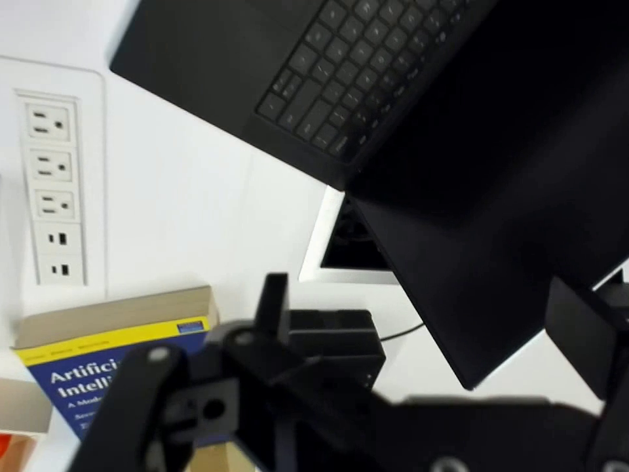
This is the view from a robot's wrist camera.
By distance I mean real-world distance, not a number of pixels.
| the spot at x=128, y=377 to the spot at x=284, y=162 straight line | 36 cm |
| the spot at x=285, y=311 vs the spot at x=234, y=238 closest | the spot at x=285, y=311 |
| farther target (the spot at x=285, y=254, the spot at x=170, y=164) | the spot at x=285, y=254 |
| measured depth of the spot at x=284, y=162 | 45 cm |
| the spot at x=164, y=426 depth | 9 cm |
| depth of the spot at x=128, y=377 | 10 cm |
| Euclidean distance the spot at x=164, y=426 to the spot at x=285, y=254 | 43 cm |
